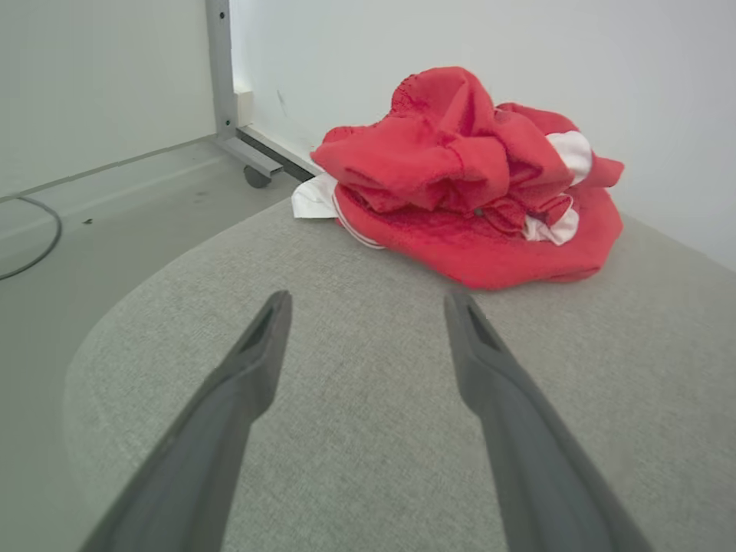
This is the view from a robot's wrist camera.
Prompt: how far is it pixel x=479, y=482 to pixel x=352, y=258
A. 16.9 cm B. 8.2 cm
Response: A

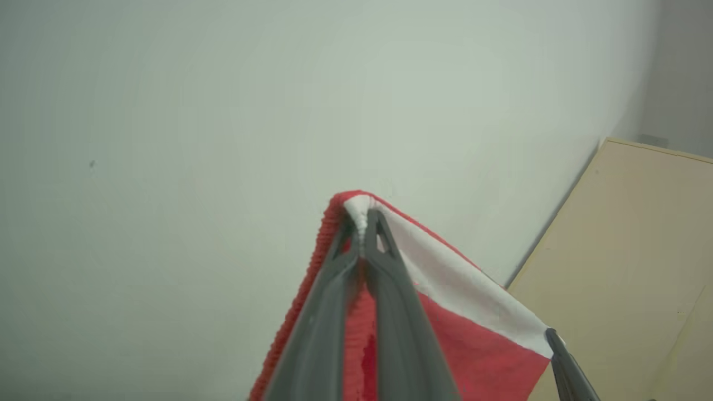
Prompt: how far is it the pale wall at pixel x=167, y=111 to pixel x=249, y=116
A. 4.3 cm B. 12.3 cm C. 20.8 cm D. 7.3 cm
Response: B

